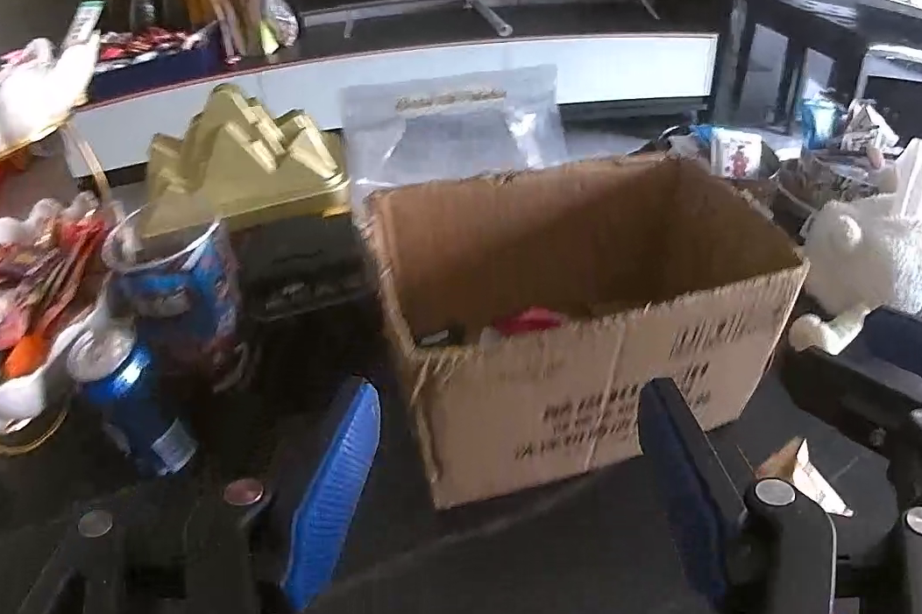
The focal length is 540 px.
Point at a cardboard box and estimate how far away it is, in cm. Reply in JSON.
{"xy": [687, 278], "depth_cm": 41.3}
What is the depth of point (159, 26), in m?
1.270
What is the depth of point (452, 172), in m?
0.505
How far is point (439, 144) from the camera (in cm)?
48.9
